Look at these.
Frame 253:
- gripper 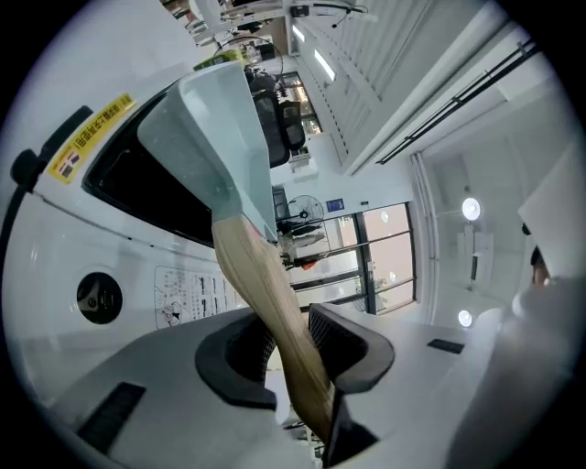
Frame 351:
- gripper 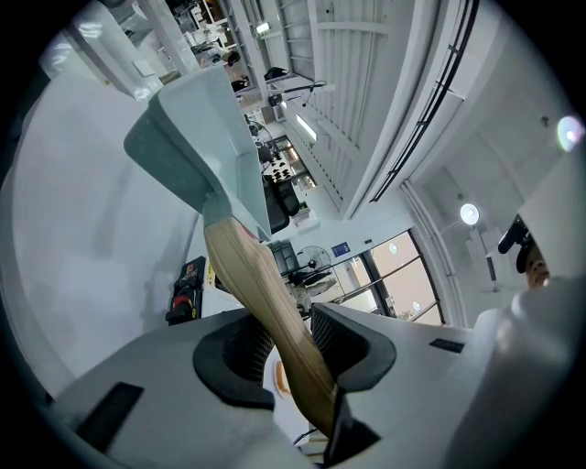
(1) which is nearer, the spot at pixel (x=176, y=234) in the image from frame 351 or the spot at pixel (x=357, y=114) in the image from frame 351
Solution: That would be the spot at pixel (x=176, y=234) in the image from frame 351.
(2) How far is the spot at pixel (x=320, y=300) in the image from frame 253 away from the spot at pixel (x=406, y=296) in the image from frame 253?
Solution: 3.18 metres
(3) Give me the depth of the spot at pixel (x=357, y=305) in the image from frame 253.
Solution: About 3.93 metres from the camera.
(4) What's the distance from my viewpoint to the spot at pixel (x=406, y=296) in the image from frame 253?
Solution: The camera is 3.85 metres from the spot at pixel (x=406, y=296) in the image from frame 253.
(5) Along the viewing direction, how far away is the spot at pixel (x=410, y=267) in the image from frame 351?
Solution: Somewhere near 3.45 metres.
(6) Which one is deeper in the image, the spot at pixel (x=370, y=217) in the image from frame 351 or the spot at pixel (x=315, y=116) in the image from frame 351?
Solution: The spot at pixel (x=370, y=217) in the image from frame 351 is further away.
